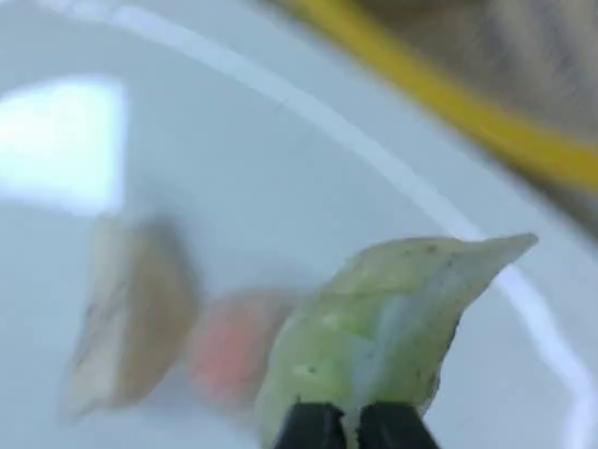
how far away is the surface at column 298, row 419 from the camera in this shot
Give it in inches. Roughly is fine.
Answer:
4 in.
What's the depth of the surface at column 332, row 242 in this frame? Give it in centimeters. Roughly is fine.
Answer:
Depth: 27 cm.
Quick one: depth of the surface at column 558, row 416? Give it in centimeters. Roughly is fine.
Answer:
26 cm, roughly.
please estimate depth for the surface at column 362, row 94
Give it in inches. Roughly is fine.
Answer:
Its depth is about 10 in.
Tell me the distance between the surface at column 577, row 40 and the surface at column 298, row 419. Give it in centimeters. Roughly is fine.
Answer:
Roughly 17 cm in a straight line.
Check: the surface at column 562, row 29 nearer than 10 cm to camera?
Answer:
no
